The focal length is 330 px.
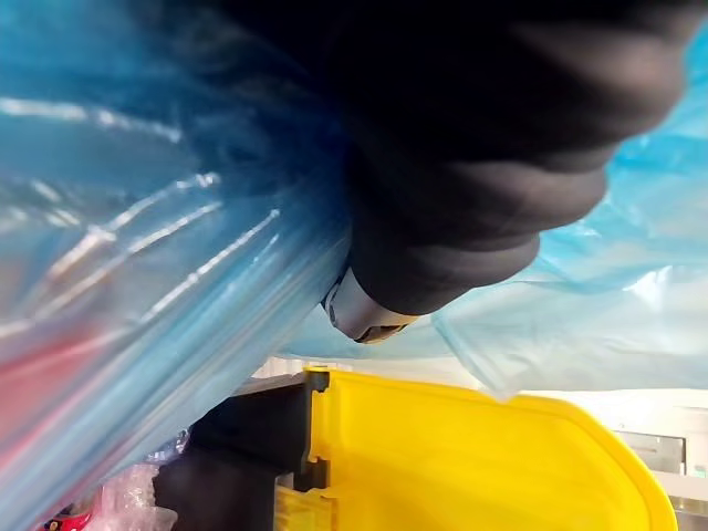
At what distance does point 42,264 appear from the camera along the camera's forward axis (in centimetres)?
7.4

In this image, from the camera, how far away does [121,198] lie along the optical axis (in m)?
0.08

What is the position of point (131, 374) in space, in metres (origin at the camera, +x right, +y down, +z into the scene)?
(-0.058, 0.025, 0.084)

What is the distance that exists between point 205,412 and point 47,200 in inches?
2.83

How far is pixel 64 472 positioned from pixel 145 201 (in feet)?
0.22

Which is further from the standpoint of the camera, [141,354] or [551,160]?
[141,354]

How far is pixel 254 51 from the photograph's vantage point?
0.08 metres

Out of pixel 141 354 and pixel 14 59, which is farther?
pixel 141 354

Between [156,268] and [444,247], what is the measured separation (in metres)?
0.07

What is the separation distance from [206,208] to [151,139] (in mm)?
19

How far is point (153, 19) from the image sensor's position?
64 millimetres

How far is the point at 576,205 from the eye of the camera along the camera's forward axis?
6.9 centimetres

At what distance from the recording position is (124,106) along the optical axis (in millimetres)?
74

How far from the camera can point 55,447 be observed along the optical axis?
0.08 meters

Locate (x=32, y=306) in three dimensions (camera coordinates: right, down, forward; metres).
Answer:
(-0.073, 0.007, 0.073)

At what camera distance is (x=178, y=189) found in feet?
0.28

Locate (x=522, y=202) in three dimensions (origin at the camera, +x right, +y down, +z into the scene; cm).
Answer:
(3.1, -1.4, 6.6)

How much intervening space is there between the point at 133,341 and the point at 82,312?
12mm

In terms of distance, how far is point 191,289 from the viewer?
8.6 centimetres

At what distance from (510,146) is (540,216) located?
17 millimetres
